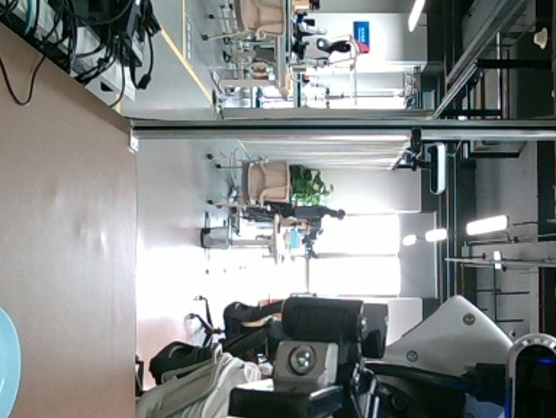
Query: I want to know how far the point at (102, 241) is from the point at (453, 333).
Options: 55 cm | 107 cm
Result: 107 cm
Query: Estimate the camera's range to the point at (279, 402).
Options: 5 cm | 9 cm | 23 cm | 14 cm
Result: 14 cm
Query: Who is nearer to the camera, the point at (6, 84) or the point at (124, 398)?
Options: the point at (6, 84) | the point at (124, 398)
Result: the point at (6, 84)
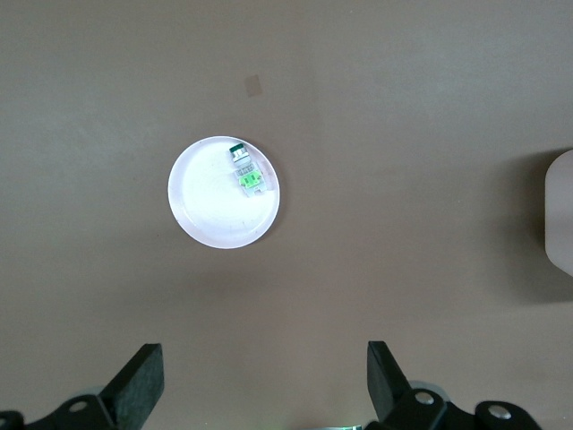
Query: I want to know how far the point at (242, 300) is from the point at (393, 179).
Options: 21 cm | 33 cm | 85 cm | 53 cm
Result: 33 cm
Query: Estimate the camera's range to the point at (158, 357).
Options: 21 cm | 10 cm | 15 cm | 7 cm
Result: 15 cm
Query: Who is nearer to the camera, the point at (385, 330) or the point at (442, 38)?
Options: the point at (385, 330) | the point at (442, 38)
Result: the point at (442, 38)
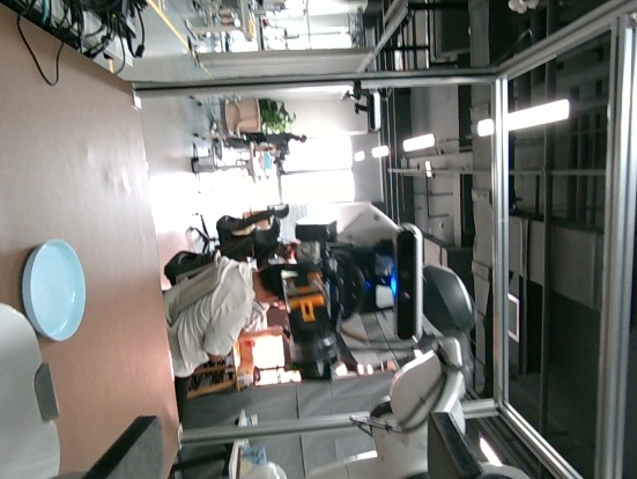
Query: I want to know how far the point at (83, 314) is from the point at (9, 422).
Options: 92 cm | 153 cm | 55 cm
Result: 55 cm
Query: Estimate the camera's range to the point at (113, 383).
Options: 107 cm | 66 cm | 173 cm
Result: 107 cm
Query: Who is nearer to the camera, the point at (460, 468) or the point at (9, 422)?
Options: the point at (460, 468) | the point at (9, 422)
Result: the point at (460, 468)
